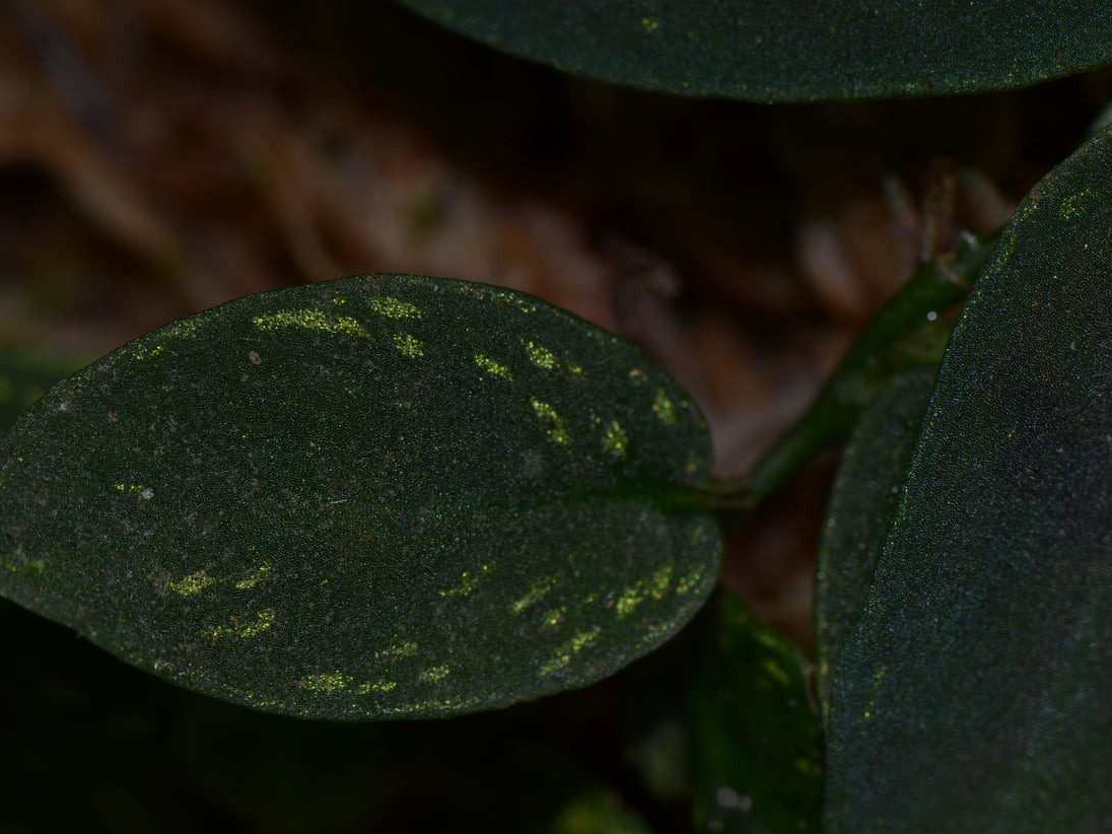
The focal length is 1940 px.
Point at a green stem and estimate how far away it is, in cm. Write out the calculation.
Location: (862, 370)
Edge pixels: (736, 507), (994, 235)
Apparent span = √((994 - 736)² + (507 - 235)²) = 375 px
Physical span ≈ 2.1 cm
Depth = focal length · physical span / apparent span = 1940 · 2.1 / 375 = 10.9 cm
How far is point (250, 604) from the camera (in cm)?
9.1
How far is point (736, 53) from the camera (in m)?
0.101
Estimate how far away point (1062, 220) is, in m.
0.093
